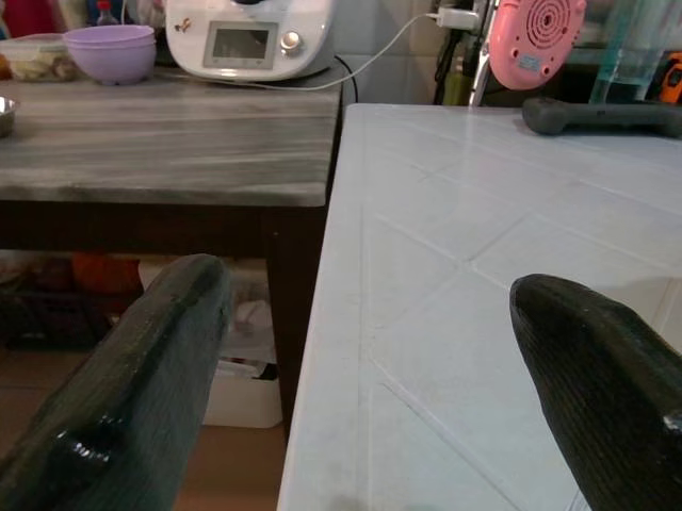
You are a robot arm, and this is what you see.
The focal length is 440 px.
- What's the spatial distance between the spot at x=648, y=203 and the spot at x=408, y=495? (Unit: centimetres) A rough figure will do. Reply in plain English.
- About 36 cm.
- does the spot at x=620, y=289 exceed 10 cm in distance from the camera
- yes
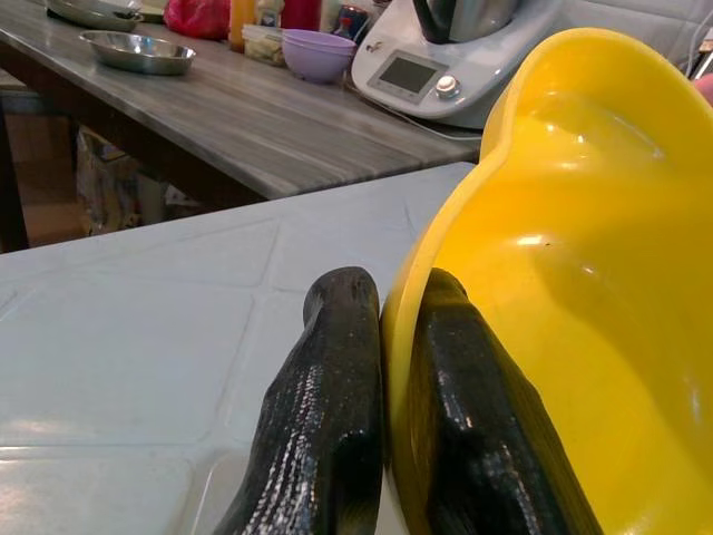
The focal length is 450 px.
- What's the spatial distance between the spot at x=333, y=172 and the spot at x=396, y=204? (Unit: centimetres) A rough figure will do. Reply in plain English.
- About 8 cm.
- does the spot at x=396, y=204 exceed 79 cm in distance from the camera
- no
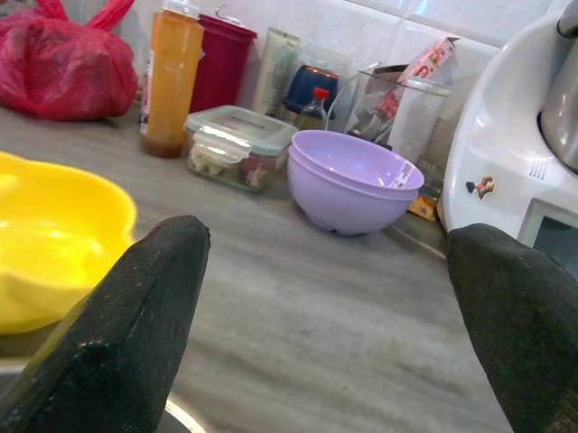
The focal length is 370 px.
- What's the spatial distance between the spot at x=252, y=205 and the spot at x=25, y=336? (Unit: centimetres) A rough figure will do. Reply in plain English.
- About 24 cm.
- does the spot at x=523, y=400 exceed 12 cm in distance from the camera
- no
